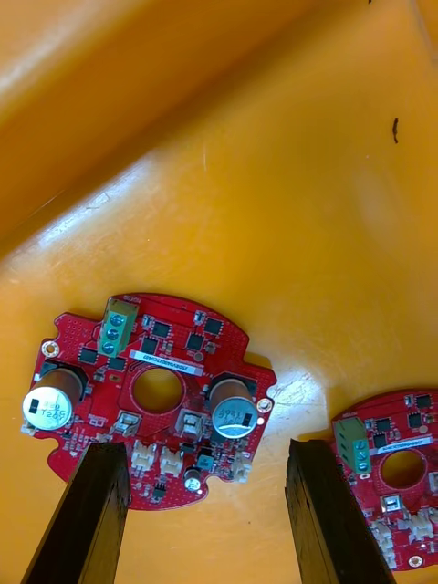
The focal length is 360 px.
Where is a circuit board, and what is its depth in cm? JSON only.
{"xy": [100, 366], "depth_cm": 13.3}
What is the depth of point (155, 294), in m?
0.130
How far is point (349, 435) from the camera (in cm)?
14.1
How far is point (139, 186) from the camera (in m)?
0.119
